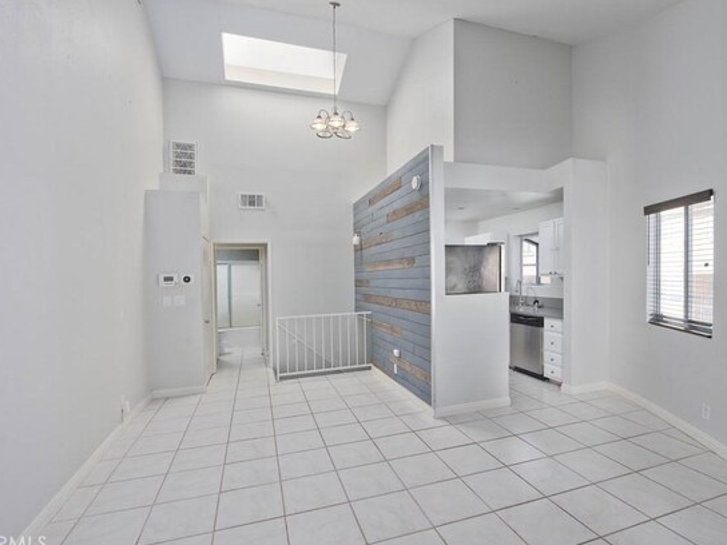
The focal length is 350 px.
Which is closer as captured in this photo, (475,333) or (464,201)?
(475,333)

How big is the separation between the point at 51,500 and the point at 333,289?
4601 millimetres

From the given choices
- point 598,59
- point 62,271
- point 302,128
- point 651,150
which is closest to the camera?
point 62,271

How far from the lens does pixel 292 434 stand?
3394 mm

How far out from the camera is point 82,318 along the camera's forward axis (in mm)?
2818

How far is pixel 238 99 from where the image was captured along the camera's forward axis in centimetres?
608

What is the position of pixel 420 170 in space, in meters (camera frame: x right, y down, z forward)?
(0.62, -1.11, 3.78)

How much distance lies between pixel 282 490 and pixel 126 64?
15.0 feet

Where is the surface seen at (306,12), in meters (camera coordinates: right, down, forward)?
(-0.74, -3.44, 4.64)

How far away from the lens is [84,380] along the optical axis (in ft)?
9.28

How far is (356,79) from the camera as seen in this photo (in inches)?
240

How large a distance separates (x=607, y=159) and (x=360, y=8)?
3.66 meters

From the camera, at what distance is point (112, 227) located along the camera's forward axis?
3456mm

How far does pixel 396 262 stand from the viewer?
4.57 m

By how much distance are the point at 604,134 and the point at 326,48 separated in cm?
417

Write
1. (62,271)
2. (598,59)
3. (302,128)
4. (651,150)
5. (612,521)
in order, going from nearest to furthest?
(612,521)
(62,271)
(651,150)
(598,59)
(302,128)

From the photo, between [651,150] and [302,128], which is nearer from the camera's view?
[651,150]

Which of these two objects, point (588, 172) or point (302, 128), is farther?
point (302, 128)

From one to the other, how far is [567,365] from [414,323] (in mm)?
1956

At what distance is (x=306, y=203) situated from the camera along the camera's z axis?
21.1ft

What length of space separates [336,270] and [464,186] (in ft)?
10.4

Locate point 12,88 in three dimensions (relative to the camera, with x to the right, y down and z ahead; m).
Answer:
(-1.99, -1.05, 2.08)

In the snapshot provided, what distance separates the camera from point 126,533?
2.16 m
